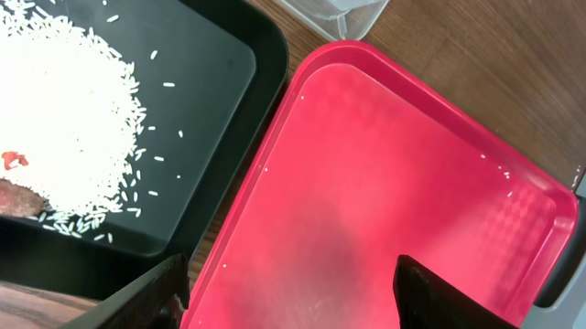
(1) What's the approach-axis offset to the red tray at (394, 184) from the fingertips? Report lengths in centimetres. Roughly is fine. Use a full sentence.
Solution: The gripper's remaining advance to be level with the red tray at (394, 184) is 16 cm.
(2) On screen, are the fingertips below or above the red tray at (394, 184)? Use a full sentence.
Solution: In the photo, the fingertips are below the red tray at (394, 184).
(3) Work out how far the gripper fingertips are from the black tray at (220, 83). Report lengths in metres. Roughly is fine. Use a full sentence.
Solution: Measured at the fingertips, my distance to the black tray at (220, 83) is 0.14 m.
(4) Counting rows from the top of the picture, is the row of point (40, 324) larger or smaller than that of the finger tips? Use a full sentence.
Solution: The row number is larger for point (40, 324).
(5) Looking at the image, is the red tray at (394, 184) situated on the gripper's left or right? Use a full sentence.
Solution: Relative to my fingers, the red tray at (394, 184) is on my right.
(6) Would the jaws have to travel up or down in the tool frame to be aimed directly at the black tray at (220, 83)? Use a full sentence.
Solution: In the gripper frame, pointing straight at the black tray at (220, 83) requires the gripper to move up.
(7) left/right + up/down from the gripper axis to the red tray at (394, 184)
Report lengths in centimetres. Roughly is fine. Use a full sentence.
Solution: The sideways and vertical offset from the gripper's axis to the red tray at (394, 184) is 9 cm to the right and 6 cm down.
